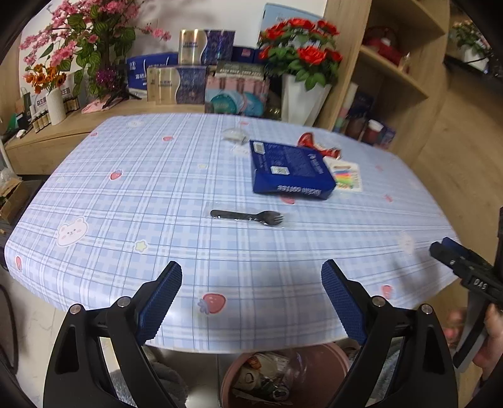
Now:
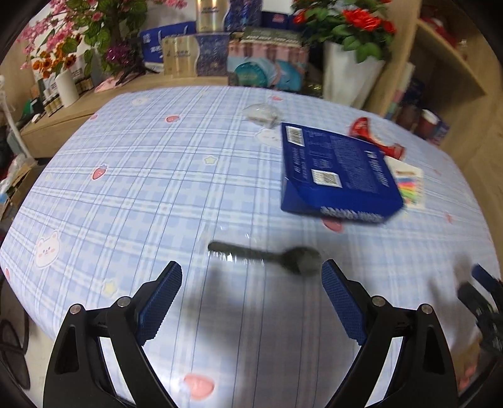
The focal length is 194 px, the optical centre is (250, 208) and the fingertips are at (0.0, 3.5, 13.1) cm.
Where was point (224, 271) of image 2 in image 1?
[222, 226]
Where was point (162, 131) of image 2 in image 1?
[162, 147]
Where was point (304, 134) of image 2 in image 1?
[265, 147]
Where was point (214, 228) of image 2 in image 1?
[212, 204]
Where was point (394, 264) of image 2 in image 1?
[336, 223]
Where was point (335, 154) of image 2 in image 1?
[286, 157]
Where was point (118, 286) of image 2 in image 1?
[148, 244]
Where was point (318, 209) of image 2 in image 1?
[276, 188]
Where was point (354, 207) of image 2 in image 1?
[299, 185]
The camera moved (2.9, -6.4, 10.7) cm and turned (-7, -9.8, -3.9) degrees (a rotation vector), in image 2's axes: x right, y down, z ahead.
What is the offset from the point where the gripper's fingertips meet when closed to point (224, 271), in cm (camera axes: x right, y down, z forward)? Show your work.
Same point in image 1: (222, 226)
Lens distortion: small
Corrected for the turn = (222, 226) rotated by (7, 9.8, 3.9) degrees = (255, 201)
Parallax in y = 201 - 271 = -70 px
Pixels from centre = 201 - 208 = -7 px
Depth = (focal length * move down - pixels from centre * move ahead) / parallax = (194 * (-6.4) - (-7) * 10.7) / (-70) = (-1241.6 - (-74.9)) / (-70) = -1166.7 / (-70) = 16.7 cm
Right of the camera ≈ -2.3 cm
Down from the camera ≈ 5.6 cm
From the fingertips = (right, down, depth) - fingertips = (-2.3, 5.6, 16.7) - (0.0, 3.5, 13.1) = (-2.3, 2.1, 3.6) cm
Between the fingers? no
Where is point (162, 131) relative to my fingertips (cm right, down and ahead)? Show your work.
Same point in image 1: (162, 147)
Lens distortion: large, but it has little effect on this depth
Corrected for the turn = (162, 147) rotated by (7, 9.8, 3.9) degrees = (201, 120)
Parallax in x = 201 - 162 = 39 px
Pixels from centre = 201 - 250 = -49 px
Depth = (focal length * move right - pixels from centre * move ahead) / parallax = (194 * 2.9 - (-49) * 10.7) / 39 = (562.6 - (-524.3)) / 39 = 1086.9 / 39 = 27.9 cm
Right of the camera ≈ -14.5 cm
Down from the camera ≈ -12.8 cm
From the fingertips = (right, down, depth) - fingertips = (-14.5, -12.8, 27.9) - (0.0, 3.5, 13.1) = (-14.5, -16.3, 14.8) cm
Between the fingers? no
